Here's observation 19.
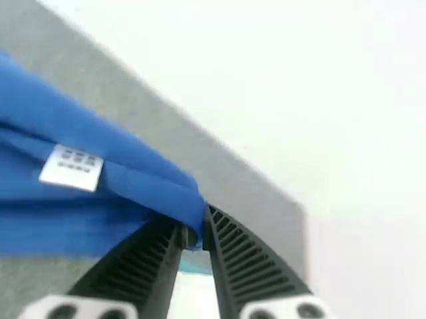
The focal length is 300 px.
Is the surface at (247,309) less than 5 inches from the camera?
Yes.
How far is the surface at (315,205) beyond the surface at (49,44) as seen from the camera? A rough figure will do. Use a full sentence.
The distance from the camera to the surface at (315,205) exceeds that to the surface at (49,44) by 10 inches.
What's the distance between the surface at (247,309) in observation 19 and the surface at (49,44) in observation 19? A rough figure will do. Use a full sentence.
As the crow flies, the surface at (247,309) in observation 19 to the surface at (49,44) in observation 19 is 21 inches.
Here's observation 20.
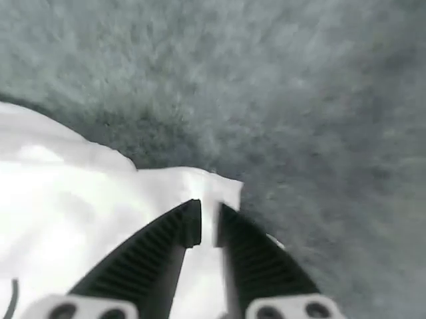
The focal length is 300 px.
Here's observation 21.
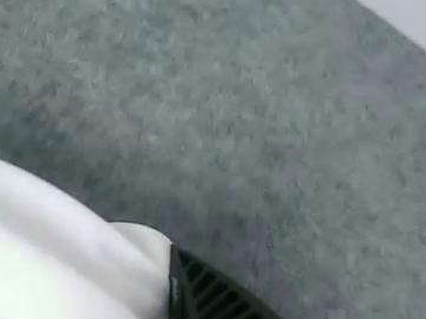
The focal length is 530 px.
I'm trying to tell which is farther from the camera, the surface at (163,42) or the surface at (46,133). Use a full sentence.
Of the two, the surface at (163,42) and the surface at (46,133), the farther is the surface at (163,42).
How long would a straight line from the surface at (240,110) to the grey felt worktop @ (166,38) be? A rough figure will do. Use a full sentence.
The distance from the surface at (240,110) to the grey felt worktop @ (166,38) is 2 inches.
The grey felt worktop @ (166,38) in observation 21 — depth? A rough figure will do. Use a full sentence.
The camera is separated from the grey felt worktop @ (166,38) in observation 21 by 12 inches.
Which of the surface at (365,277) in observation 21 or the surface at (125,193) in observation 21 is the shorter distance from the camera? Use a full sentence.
Between the surface at (365,277) in observation 21 and the surface at (125,193) in observation 21, the one more in the foreground is the surface at (125,193) in observation 21.
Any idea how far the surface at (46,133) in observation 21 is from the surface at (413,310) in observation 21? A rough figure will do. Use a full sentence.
The vector from the surface at (46,133) in observation 21 to the surface at (413,310) in observation 21 has a length of 9 inches.
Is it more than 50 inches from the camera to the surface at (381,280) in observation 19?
No.
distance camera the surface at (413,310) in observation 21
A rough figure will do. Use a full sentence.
Seen from the camera, the surface at (413,310) in observation 21 lies at a depth of 13 inches.
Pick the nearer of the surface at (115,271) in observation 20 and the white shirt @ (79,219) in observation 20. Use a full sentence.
Looking at the surface at (115,271) in observation 20 and the white shirt @ (79,219) in observation 20, what sits nearer the lens is the surface at (115,271) in observation 20.
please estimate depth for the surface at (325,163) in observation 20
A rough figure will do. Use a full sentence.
The range from the camera to the surface at (325,163) in observation 20 is 6 inches.
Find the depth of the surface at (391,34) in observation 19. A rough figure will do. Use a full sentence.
The surface at (391,34) in observation 19 has a depth from the camera of 18 inches.
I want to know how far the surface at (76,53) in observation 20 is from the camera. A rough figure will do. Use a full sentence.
Relative to the camera, the surface at (76,53) in observation 20 sits at a depth of 5 inches.
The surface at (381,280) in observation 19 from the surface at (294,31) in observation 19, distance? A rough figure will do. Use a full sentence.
The real-world distance between the surface at (381,280) in observation 19 and the surface at (294,31) in observation 19 is approximately 18 inches.
